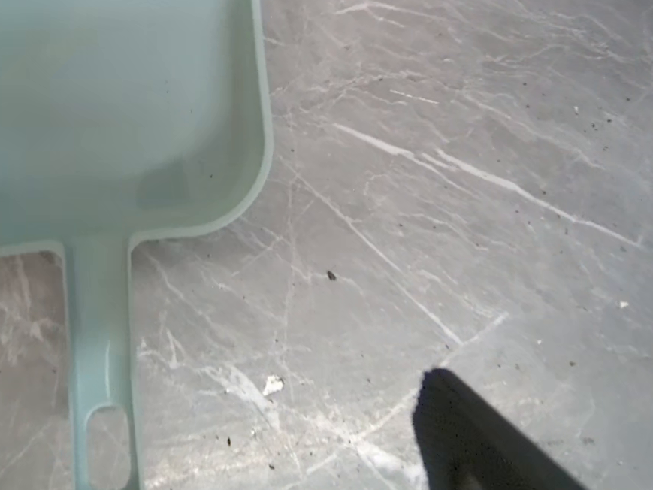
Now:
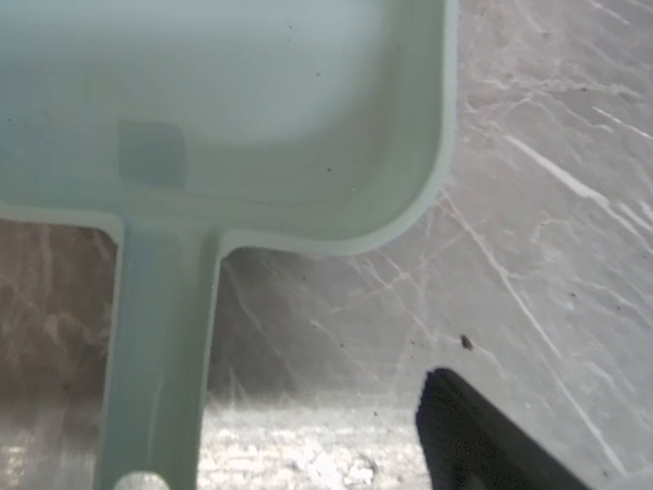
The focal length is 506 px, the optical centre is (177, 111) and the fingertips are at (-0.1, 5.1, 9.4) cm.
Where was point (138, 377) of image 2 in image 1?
[91, 344]
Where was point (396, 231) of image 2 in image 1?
[247, 203]
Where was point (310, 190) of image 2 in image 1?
[201, 192]
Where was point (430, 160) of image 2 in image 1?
[262, 149]
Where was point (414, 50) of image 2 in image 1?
[245, 79]
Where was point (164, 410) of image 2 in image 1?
[113, 364]
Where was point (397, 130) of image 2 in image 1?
[245, 135]
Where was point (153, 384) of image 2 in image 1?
[103, 347]
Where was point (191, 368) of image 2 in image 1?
[125, 329]
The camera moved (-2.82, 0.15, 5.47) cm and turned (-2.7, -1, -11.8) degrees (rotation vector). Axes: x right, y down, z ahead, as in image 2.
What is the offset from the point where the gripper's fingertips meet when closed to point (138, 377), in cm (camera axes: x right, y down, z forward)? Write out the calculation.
Match in image 1: (91, 344)
Lens distortion: small
With the camera's turn undone = (91, 344) rotated by (2.7, 1, 11.8) degrees = (59, 294)
Disparity in y = 294 - 377 = -83 px
Pixels from centre = 294 - 111 = 183 px
Depth = (focal length * move down - pixels from centre * move ahead) / disparity = (506 * 0.15 - 183 * 5.47) / (-83) = (75.9 - 1001.01) / (-83) = -925.11 / (-83) = 11.1 cm
Right of the camera: about -0.9 cm
Down from the camera: about 5.5 cm
Offset = (right, down, depth) - fingertips = (-0.9, 5.5, 11.1) - (-0.1, 5.1, 9.4) = (-0.8, 0.4, 1.7) cm
If I closed now, would that point be between the fingertips? maybe
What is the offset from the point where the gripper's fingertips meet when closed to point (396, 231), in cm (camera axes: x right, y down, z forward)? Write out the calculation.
Match in image 1: (247, 203)
Lens distortion: small
With the camera's turn undone = (247, 203) rotated by (2.7, 1, 11.8) degrees = (238, 192)
Disparity in x = 238 - 396 = -158 px
Pixels from centre = 238 - 177 = 61 px
Depth = (focal length * move right - pixels from centre * move ahead) / disparity = (506 * (-2.82) - 61 * 5.47) / (-158) = (-1426.92 - 333.67) / (-158) = -1760.59 / (-158) = 11.1 cm
Right of the camera: about 4.8 cm
Down from the camera: about 2.4 cm
Offset = (right, down, depth) - fingertips = (4.8, 2.4, 11.1) - (-0.1, 5.1, 9.4) = (4.9, -2.7, 1.7) cm
If I closed now, would that point be between the fingertips? no
